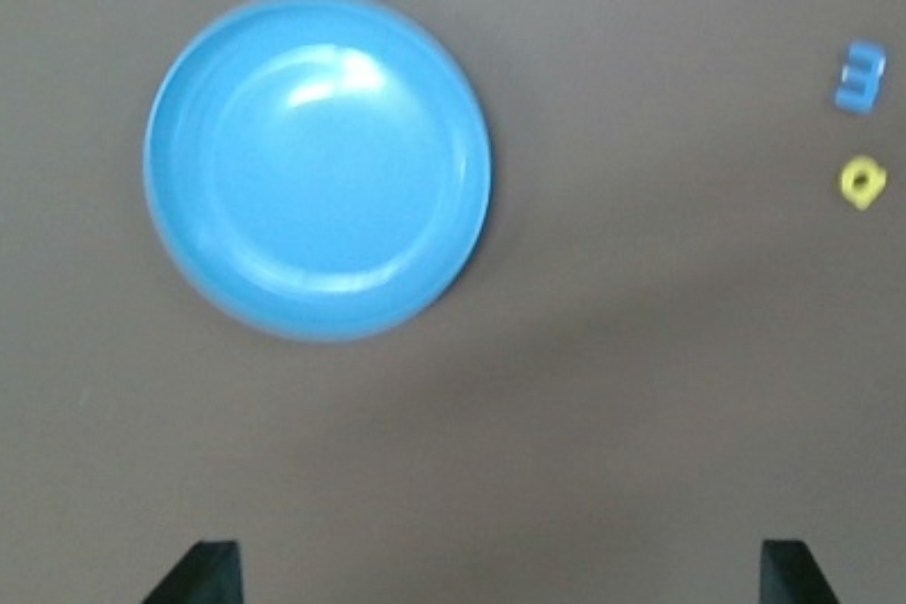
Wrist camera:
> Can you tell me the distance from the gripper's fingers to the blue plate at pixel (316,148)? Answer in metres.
0.397
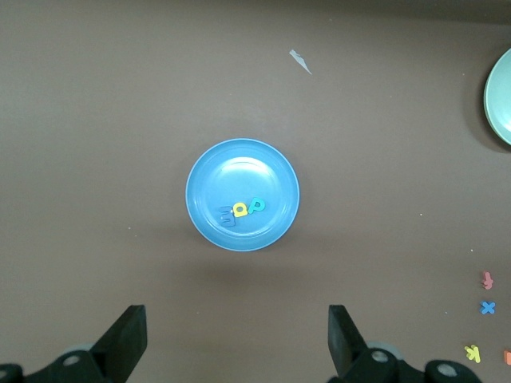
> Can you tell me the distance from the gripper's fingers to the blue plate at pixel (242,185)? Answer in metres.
0.400
